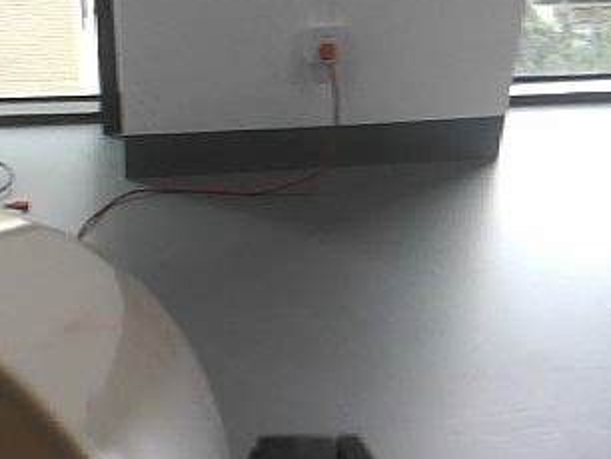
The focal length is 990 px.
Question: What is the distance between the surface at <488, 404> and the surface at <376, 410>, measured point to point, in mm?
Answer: 184 millimeters

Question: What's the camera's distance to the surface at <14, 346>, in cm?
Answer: 8.2 centimeters

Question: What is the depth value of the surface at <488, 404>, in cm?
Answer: 163.9 centimeters

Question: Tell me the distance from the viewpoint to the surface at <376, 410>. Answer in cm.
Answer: 161.8 centimeters

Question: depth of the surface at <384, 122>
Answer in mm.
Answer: 2265 millimeters

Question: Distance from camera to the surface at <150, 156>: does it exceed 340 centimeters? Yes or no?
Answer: no

